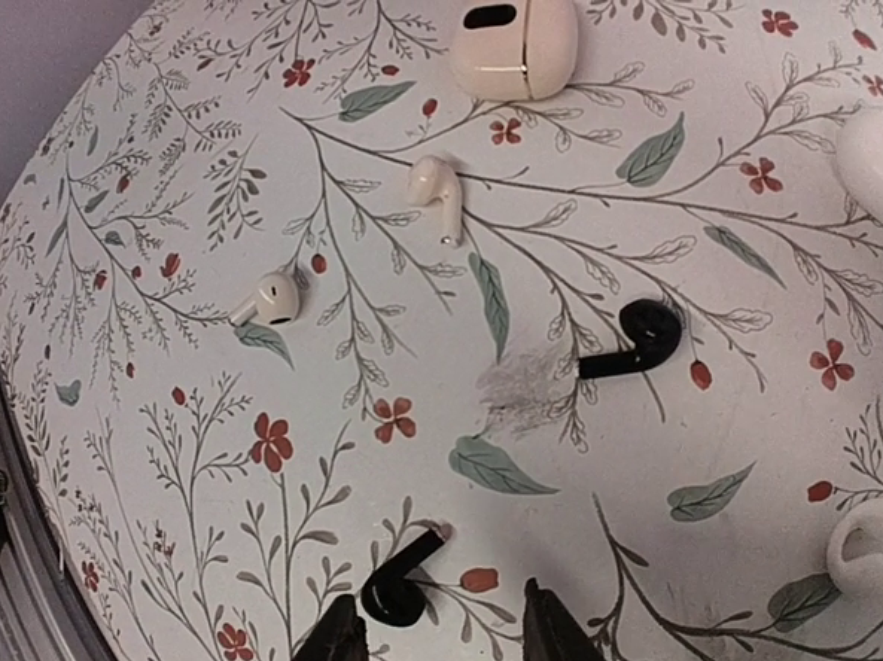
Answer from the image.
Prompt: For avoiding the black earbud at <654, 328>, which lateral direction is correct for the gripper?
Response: left

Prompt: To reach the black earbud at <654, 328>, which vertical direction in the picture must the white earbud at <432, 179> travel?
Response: down

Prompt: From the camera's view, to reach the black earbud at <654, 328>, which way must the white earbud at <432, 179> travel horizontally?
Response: right

